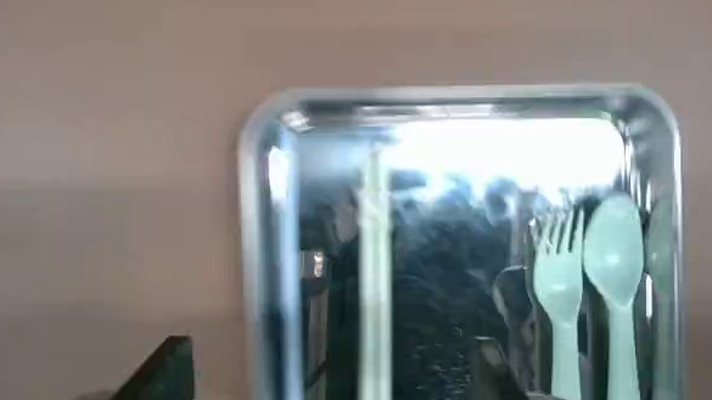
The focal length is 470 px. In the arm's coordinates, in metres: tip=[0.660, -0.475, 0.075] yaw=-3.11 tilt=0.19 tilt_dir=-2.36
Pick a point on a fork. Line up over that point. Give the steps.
Fork: pixel (559, 258)
Where the gripper would land: (324, 296)
Offset right in the image ≈ 0.118 m
Offset up in the image ≈ 0.016 m
Image right, in the arm's axes = (cos(yaw), sin(yaw)) = (cos(-3.11), sin(-3.11)) = (-1.000, -0.032)
Image up, in the arm's axes = (-sin(yaw), cos(yaw)) = (0.032, -1.000)
Move = offset right × image right + offset up × image up = 0.118 × (-1.000, -0.032) + 0.016 × (0.032, -1.000) = (-0.117, -0.020) m
Goal = tip + move = (0.660, -0.475) + (-0.117, -0.020) = (0.543, -0.495) m
Length of the move = √((-0.117)² + (-0.020)²) = 0.119 m
Lined up before the move (within 0.02 m)? 0.119 ≥ 0.02, so no
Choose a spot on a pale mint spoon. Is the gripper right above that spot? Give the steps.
Pale mint spoon: pixel (614, 257)
Where the gripper would land: (324, 296)
Offset right in the image ≈ 0.145 m
Offset up in the image ≈ 0.016 m
Image right, in the arm's axes = (cos(yaw), sin(yaw)) = (cos(-3.11), sin(-3.11)) = (-1.000, -0.032)
Image up, in the arm's axes = (-sin(yaw), cos(yaw)) = (0.032, -1.000)
Move = offset right × image right + offset up × image up = 0.145 × (-1.000, -0.032) + 0.016 × (0.032, -1.000) = (-0.144, -0.021) m
Goal = tip + move = (0.660, -0.475) + (-0.144, -0.021) = (0.516, -0.496) m
Length of the move = √((-0.144)² + (-0.021)²) = 0.146 m
Lined up (within 0.02 m)? 0.146 ≥ 0.02, so no
